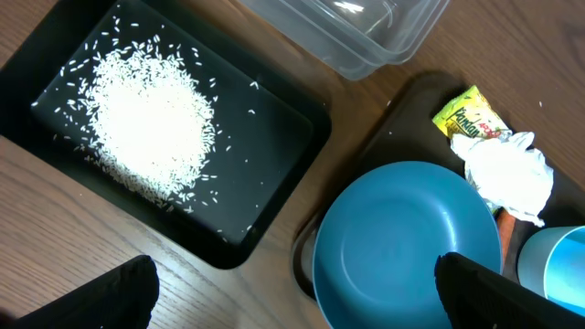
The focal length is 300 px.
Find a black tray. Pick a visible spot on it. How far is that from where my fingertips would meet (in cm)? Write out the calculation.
Where the fingertips would meet: at (290, 270), depth ~ 9.5 cm
Black tray: at (273, 128), depth ~ 32.5 cm
Forward = object depth - fingertip depth = 32.5 - 9.5 = 23.0 cm
Right of the fingertips ~ -2.1 cm
Down from the fingertips ~ -7.5 cm
Distance = sqrt(forward**2 + right**2 + down**2) = sqrt(23.0**2 + (-2.1)**2 + (-7.5)**2) = 24.3 cm
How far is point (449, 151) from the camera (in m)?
0.352
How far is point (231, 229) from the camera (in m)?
0.316
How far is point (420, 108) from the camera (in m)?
0.349
